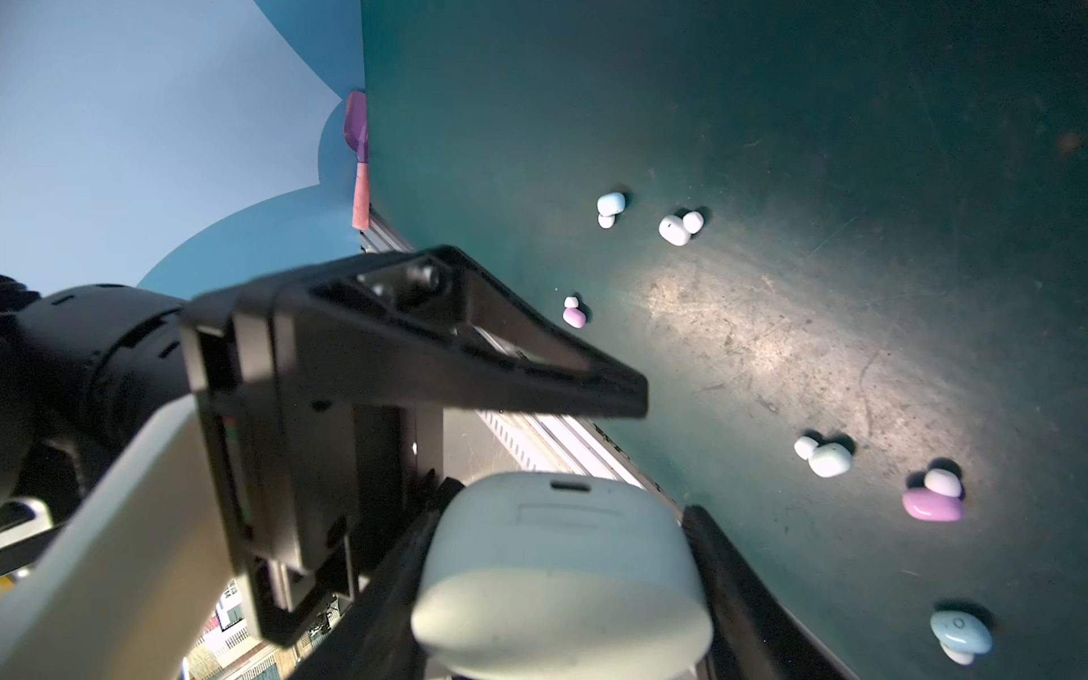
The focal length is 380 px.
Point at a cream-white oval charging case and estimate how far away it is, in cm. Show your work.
Location: (561, 589)
Edge pixels: (422, 576), (698, 576)
Apparent size = 698 - 422 = 276 px
Physical size ≈ 5.3 cm
Distance = focal length × physical size / apparent size = 380 × 5.3 / 276 = 7.3 cm
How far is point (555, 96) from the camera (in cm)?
30.8
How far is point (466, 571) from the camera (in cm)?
6.7
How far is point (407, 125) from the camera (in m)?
0.489
